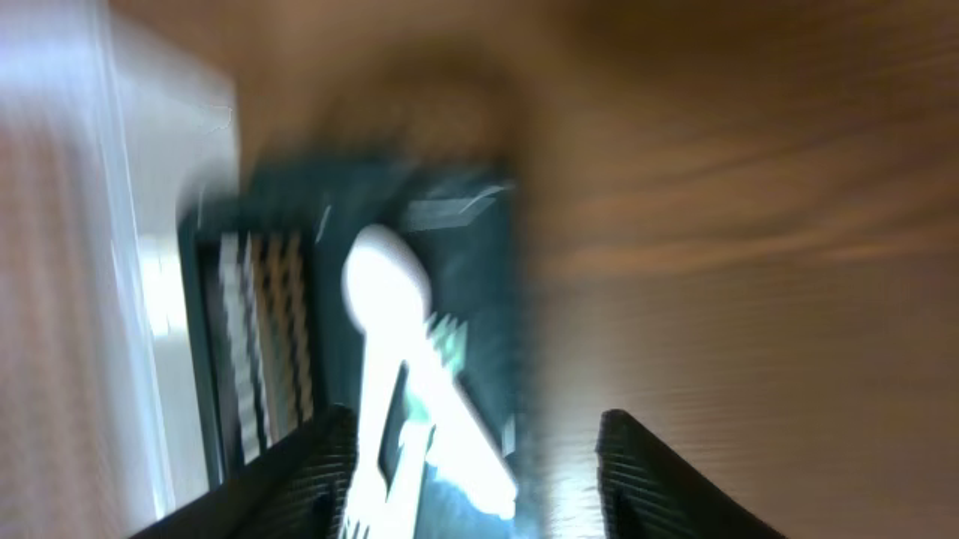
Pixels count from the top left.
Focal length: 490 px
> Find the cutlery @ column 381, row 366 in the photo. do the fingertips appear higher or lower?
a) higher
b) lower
b)
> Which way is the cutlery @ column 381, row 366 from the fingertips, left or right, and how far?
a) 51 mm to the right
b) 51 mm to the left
b)
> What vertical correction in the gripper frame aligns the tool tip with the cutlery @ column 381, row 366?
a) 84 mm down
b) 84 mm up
a)
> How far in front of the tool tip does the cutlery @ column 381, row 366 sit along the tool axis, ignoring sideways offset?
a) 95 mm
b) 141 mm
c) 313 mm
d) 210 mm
b)
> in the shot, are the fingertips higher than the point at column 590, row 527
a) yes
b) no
a)
